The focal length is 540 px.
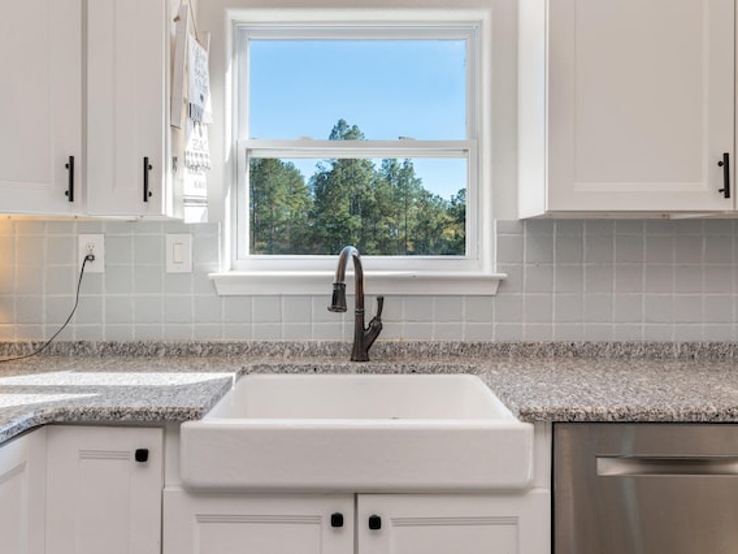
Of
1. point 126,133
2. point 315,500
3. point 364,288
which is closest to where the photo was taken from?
point 315,500

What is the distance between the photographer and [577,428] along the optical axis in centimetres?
116

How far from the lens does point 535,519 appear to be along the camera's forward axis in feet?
3.76

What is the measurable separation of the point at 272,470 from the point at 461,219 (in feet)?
3.74

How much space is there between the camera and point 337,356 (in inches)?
68.7

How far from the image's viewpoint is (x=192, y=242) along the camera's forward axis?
1.76 meters

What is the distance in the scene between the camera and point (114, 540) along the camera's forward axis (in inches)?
44.5

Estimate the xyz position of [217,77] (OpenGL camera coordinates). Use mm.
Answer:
(-504, 663, -1768)

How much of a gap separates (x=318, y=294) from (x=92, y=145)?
0.79m

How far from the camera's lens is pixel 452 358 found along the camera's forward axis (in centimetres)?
175

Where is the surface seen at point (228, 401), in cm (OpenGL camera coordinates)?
(-36, -32, -136)

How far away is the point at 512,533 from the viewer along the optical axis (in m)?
1.14

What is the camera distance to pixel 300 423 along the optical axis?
1.12 meters

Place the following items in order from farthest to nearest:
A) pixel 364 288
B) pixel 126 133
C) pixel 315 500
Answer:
pixel 364 288 > pixel 126 133 > pixel 315 500

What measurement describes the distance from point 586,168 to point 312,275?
34.4 inches

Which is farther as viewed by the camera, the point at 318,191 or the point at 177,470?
the point at 318,191

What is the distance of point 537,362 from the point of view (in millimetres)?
1702

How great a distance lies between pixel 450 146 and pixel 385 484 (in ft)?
3.90

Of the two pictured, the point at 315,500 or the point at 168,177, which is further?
the point at 168,177

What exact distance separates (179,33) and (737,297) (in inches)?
75.7

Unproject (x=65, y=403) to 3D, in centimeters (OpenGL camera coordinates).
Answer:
(-66, -28, -115)

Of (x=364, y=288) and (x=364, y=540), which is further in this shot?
(x=364, y=288)

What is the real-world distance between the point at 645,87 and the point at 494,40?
1.77 ft
